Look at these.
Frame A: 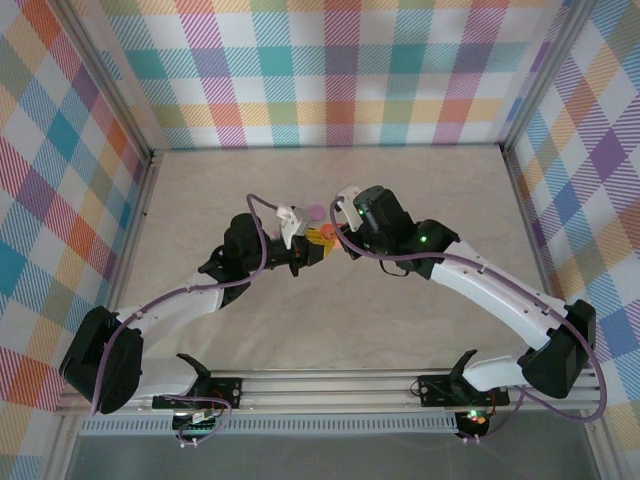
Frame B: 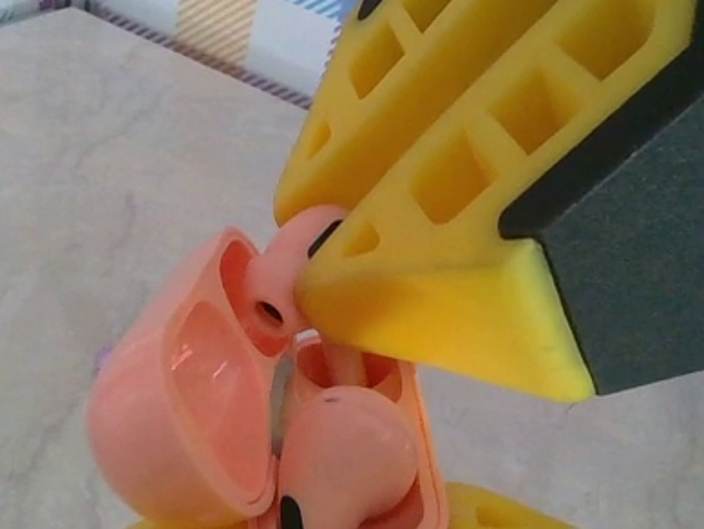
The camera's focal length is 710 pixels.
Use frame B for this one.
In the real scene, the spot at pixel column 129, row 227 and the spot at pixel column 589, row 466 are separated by 33 cm, point to point.
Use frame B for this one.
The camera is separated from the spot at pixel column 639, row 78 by 7 cm.
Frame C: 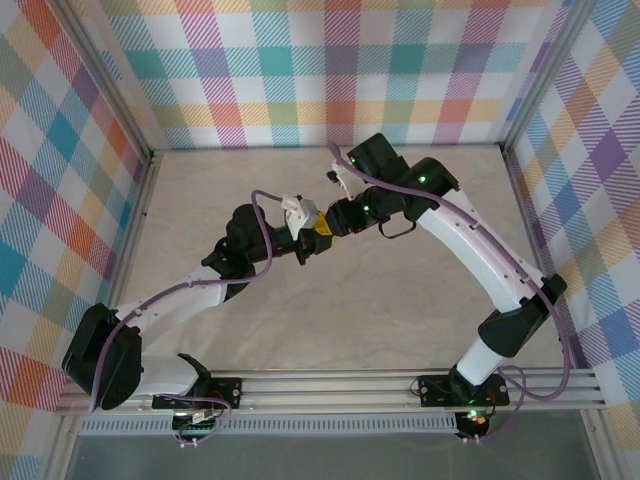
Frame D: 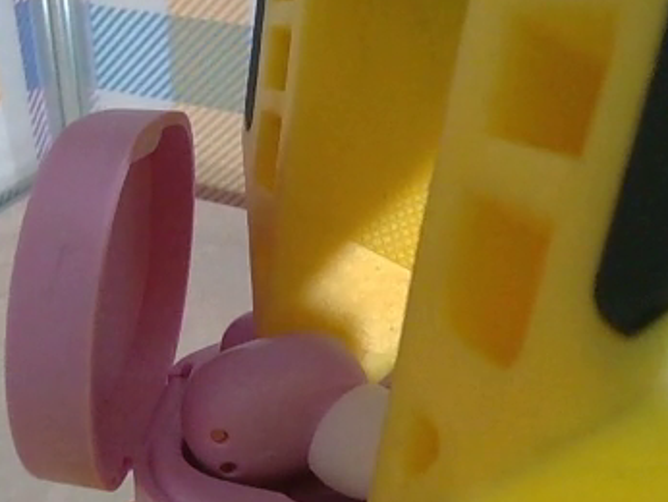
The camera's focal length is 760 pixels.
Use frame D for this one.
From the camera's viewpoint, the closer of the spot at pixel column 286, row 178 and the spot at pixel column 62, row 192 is the spot at pixel column 62, row 192.
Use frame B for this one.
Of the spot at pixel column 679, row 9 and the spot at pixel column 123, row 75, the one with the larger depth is the spot at pixel column 123, row 75.
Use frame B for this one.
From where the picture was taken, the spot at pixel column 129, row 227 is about 49 cm away.
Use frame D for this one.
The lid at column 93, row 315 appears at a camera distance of 6 cm.
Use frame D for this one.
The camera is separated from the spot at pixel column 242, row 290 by 62 cm.
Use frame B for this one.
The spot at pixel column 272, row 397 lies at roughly 9 cm from the camera.
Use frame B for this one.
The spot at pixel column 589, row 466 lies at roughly 43 cm from the camera.
